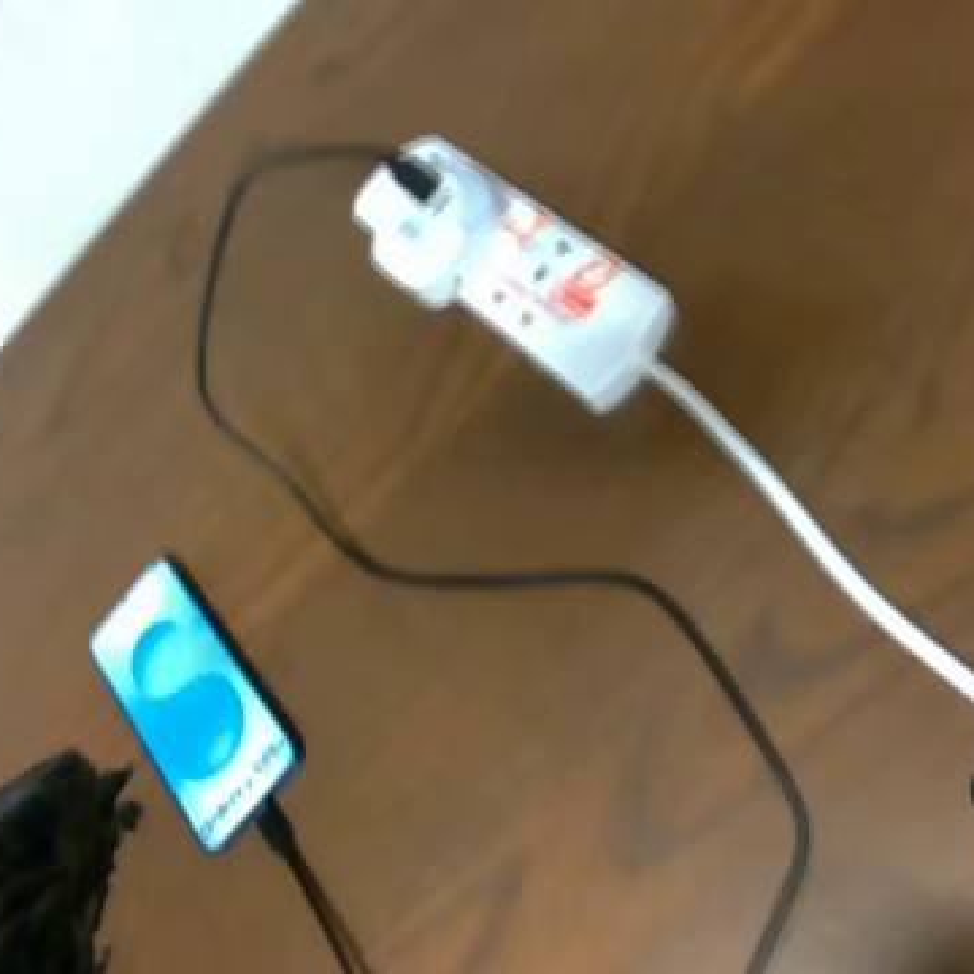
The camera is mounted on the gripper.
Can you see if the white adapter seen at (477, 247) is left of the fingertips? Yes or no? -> Yes.
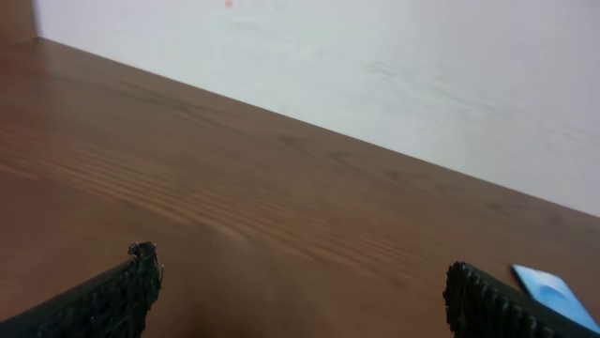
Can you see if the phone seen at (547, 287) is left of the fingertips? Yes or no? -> No.
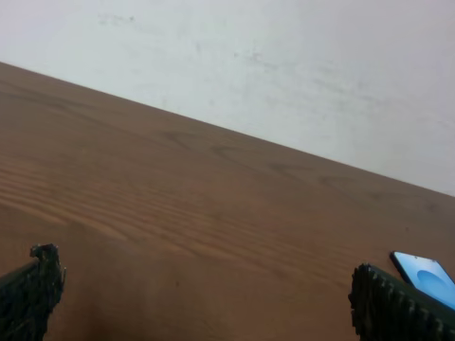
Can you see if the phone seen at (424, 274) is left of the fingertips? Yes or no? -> No.
